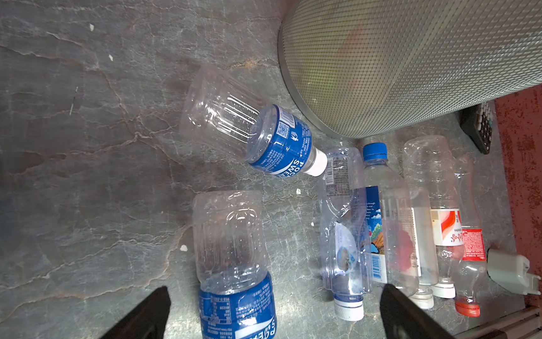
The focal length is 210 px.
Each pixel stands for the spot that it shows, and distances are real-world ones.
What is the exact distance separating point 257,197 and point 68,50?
211 mm

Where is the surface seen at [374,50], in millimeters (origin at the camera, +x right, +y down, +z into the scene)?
(93, -100, 192)

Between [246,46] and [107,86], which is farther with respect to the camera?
[246,46]

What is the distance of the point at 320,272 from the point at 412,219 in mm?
138

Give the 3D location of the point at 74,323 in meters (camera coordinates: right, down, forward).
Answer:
(-0.152, 0.112, 0.164)

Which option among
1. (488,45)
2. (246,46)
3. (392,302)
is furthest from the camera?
(246,46)

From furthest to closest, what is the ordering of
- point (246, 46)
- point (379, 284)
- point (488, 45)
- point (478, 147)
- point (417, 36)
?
point (478, 147) > point (246, 46) > point (379, 284) > point (417, 36) > point (488, 45)

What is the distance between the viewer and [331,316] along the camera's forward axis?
10.25 inches

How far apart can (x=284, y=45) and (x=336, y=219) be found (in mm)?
214

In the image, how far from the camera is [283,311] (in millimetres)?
235

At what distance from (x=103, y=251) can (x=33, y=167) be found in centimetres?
8.1

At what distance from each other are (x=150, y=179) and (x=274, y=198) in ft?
0.429

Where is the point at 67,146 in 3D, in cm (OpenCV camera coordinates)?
(-17.0, -1.8, 18.1)

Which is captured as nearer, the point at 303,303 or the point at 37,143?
the point at 37,143

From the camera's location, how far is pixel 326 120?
28.1 centimetres

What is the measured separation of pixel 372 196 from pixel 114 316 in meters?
0.279

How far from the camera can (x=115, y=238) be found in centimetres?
18.4

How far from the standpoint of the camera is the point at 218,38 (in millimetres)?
257

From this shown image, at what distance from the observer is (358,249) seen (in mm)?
232

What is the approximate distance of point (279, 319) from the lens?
0.761 feet

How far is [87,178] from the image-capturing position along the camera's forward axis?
183 millimetres

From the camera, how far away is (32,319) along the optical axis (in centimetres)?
15.5

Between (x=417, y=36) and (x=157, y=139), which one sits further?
(x=157, y=139)
